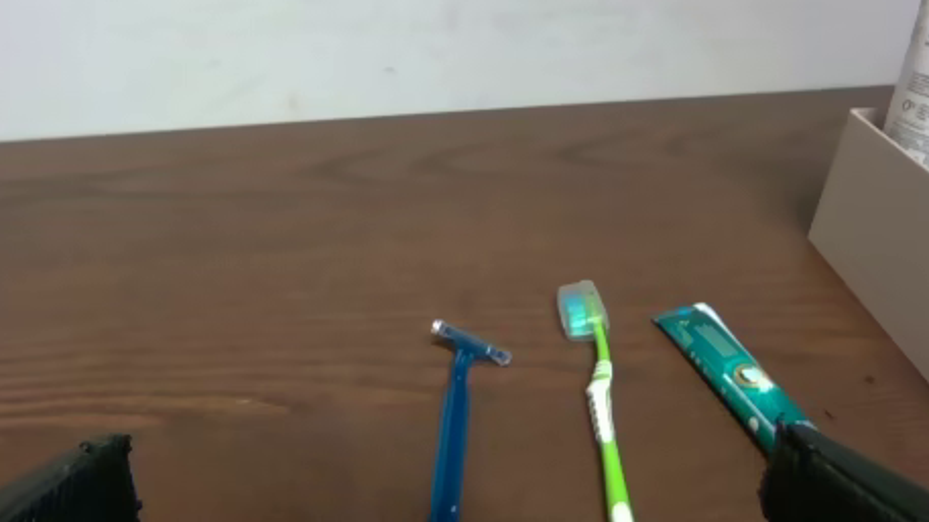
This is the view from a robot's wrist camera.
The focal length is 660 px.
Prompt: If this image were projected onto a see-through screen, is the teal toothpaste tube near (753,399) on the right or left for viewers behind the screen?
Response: left

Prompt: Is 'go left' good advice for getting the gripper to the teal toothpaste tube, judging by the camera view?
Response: no

